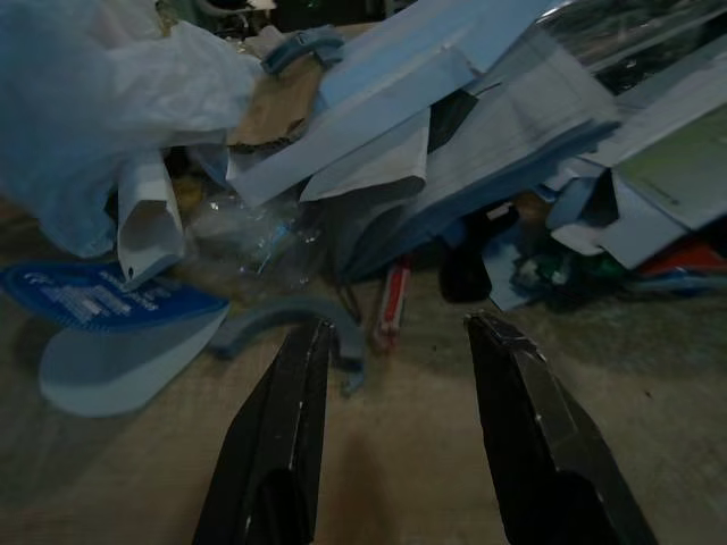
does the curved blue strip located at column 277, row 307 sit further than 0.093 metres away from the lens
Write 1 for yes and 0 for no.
1
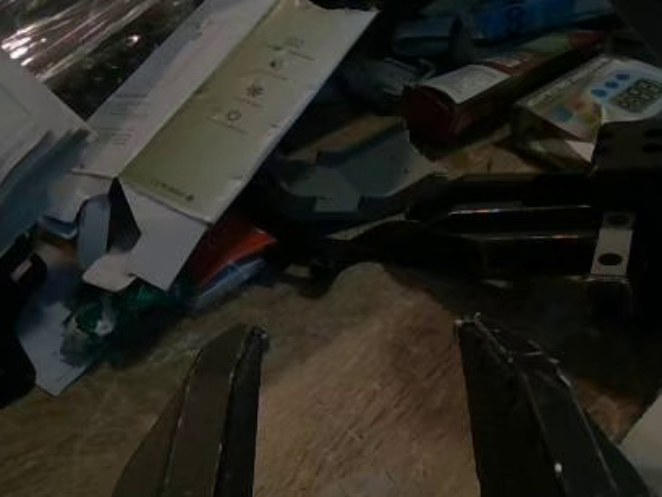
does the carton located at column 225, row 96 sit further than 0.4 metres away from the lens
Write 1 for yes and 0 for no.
0
